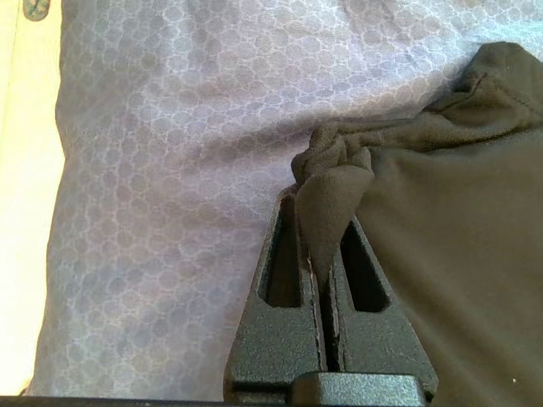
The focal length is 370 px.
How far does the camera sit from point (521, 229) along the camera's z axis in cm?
15.1

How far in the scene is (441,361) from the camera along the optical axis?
13.7 centimetres

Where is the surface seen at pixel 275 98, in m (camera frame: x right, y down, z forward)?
(0.002, -0.042, 0.147)

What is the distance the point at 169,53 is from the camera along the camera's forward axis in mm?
149

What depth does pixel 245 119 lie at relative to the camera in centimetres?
14.5

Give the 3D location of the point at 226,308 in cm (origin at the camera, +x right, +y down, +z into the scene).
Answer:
(-1.6, 3.8, 13.3)

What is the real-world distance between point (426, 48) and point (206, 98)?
0.309 feet

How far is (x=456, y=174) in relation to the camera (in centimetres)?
14.3

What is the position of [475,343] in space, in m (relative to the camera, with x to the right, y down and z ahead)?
(0.080, 0.055, 0.142)

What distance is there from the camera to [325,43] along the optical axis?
0.154m

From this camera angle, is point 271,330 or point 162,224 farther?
point 162,224

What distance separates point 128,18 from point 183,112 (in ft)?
0.158

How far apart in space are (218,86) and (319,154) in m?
0.049

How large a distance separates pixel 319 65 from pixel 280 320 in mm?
111

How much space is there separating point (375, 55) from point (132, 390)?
16.3 cm

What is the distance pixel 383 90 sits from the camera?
0.145 metres

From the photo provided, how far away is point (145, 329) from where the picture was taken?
0.132m

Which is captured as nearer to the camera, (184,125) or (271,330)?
(271,330)

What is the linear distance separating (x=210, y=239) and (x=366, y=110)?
8.0 centimetres

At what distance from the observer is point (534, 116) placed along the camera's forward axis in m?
0.154

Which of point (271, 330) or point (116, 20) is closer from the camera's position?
point (271, 330)
